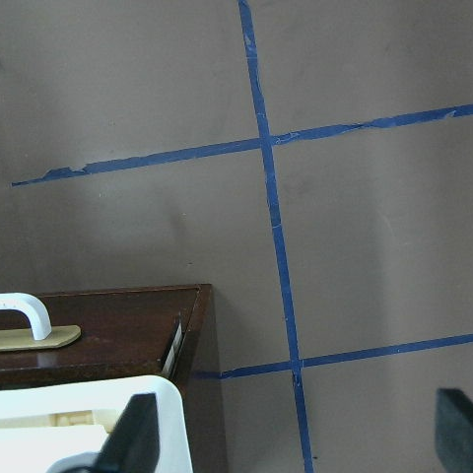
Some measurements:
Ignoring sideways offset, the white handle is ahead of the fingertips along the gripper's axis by 17.9 cm.
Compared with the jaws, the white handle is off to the left.
